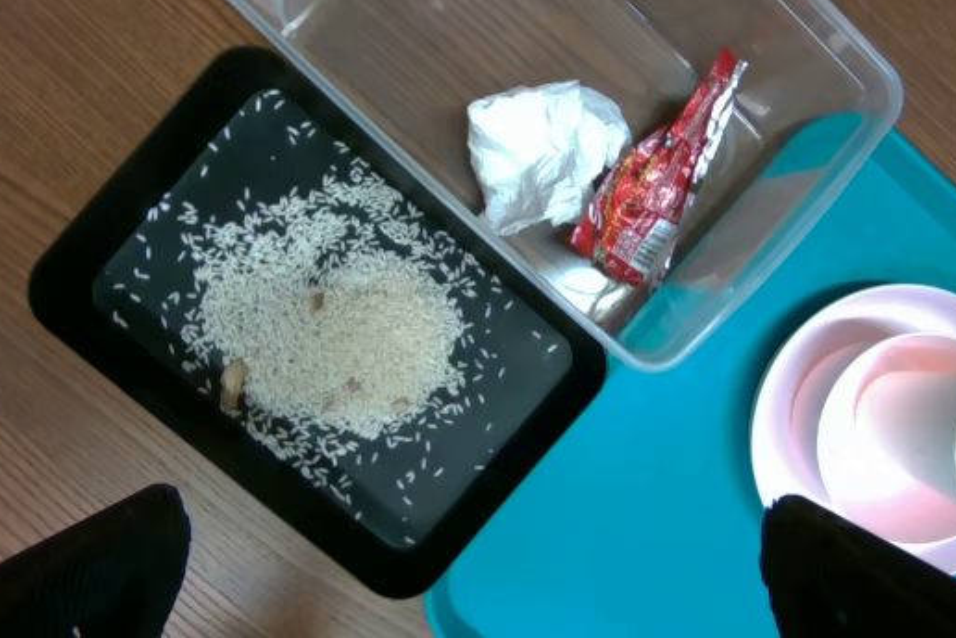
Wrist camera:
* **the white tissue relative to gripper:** 3 cm right, 2 cm up, 25 cm forward.
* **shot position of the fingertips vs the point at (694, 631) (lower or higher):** Higher.
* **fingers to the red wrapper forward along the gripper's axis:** 24 cm.
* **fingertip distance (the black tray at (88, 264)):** 33 cm.
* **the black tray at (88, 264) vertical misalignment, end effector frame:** 6 cm down.
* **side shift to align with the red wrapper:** 8 cm right.
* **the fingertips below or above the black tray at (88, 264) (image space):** Below.
